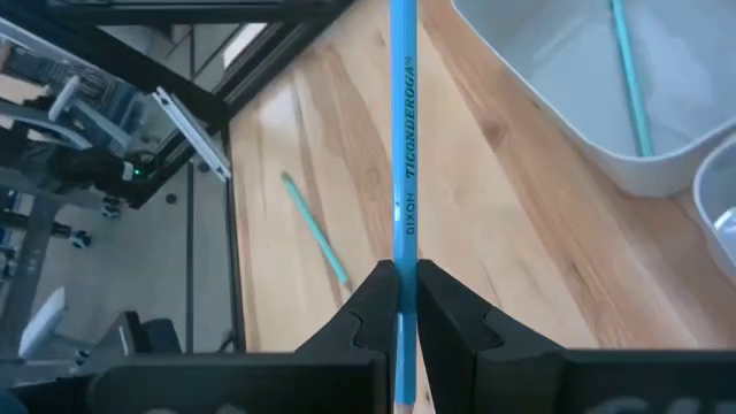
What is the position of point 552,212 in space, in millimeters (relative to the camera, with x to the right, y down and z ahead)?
(127, 2, 257)

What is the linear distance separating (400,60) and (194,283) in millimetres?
2113

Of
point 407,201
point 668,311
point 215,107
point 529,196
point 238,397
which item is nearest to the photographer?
point 238,397

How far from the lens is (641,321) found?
21.1 cm

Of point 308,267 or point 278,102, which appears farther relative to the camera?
point 278,102

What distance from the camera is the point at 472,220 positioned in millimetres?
291

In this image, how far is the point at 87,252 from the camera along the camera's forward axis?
3.05 m

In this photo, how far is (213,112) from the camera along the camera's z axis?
561 millimetres

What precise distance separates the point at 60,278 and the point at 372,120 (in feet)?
12.81

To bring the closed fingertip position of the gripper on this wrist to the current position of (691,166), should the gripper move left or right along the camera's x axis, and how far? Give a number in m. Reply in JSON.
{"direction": "right", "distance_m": 0.139}

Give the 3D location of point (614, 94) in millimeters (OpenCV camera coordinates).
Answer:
(169, -79, 254)

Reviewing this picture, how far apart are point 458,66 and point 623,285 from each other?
8.95 inches

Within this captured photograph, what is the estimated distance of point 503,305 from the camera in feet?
0.85

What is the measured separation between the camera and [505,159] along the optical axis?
0.949ft

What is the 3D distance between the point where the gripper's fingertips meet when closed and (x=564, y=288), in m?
0.18

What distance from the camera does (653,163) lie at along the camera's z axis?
0.536 feet

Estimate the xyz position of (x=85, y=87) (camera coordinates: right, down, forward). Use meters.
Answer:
(-1.468, -0.630, 1.917)

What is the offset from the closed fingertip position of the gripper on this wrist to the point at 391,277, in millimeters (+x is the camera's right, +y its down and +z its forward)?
(-5, -2, -17)

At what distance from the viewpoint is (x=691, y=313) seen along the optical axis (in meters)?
0.20

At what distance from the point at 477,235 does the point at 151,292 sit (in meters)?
2.40

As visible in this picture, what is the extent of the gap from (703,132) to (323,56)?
39.3 cm

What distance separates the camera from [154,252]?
2.33 meters

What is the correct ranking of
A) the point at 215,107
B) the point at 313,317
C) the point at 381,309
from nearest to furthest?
the point at 381,309
the point at 313,317
the point at 215,107

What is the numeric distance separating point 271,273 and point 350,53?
27.3 centimetres

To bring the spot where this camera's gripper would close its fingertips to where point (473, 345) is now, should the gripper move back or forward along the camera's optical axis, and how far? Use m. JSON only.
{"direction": "back", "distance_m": 0.047}

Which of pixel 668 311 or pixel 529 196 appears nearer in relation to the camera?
pixel 668 311

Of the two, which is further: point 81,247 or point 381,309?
point 81,247
